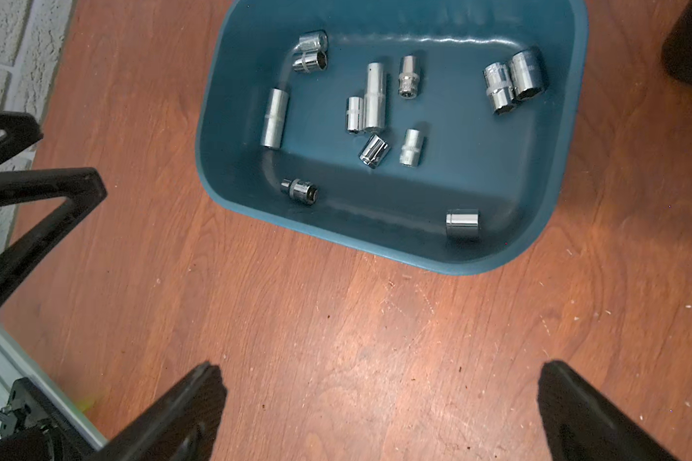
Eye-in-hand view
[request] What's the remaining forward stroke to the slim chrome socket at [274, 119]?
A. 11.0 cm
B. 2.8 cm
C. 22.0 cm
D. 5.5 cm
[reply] C
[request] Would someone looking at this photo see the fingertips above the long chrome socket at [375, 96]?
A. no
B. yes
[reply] A
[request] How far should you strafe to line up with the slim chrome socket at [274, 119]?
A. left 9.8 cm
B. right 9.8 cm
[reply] A
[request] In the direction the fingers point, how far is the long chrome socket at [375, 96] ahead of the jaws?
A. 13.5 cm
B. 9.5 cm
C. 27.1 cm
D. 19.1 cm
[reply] D
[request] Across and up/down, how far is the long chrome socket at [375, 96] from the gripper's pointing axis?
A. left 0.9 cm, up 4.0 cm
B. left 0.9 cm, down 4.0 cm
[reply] A
